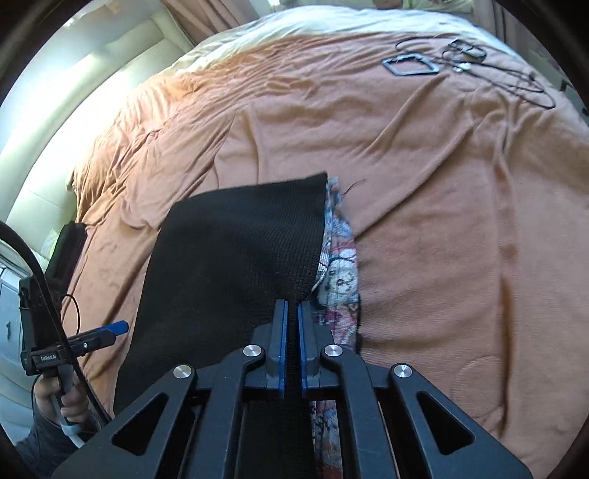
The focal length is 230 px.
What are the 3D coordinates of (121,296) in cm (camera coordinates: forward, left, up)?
(29.9, 27.2, -7.1)

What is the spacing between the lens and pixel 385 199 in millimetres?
206

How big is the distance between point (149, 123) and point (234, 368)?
82.0 cm

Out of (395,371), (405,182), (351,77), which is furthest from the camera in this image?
(351,77)

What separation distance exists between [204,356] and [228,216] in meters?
0.116

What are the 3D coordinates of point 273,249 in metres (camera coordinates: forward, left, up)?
(0.161, 0.012, 0.002)

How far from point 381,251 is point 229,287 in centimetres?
12.5

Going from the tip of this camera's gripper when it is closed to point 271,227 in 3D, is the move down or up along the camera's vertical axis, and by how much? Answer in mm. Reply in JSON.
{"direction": "up", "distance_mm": 55}

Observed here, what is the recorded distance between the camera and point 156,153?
1.504 feet

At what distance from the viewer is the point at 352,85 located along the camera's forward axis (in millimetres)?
300

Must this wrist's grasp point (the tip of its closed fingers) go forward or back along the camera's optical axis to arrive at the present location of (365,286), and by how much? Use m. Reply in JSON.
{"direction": "forward", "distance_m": 0.051}

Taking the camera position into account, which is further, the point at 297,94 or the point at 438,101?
the point at 297,94

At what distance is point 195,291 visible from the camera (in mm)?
179

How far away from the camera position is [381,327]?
6.35 inches

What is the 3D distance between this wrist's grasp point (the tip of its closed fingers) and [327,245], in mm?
56

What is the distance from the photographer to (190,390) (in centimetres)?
6.1

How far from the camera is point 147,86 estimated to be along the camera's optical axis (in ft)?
2.056

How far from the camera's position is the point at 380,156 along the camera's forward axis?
0.763ft

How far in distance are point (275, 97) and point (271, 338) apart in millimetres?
409

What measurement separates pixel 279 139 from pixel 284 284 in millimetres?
236

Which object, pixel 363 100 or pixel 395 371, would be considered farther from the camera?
pixel 363 100

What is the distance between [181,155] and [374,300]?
0.430m

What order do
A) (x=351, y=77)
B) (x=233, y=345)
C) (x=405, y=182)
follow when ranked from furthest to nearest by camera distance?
(x=351, y=77) → (x=405, y=182) → (x=233, y=345)

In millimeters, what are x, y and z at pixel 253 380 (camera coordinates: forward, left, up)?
(70, 13, -43)

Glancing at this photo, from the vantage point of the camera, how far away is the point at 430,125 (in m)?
0.225

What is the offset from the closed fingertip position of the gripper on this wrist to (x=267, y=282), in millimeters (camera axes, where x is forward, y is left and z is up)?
(24, 17, 17)

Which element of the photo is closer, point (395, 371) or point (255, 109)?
point (395, 371)
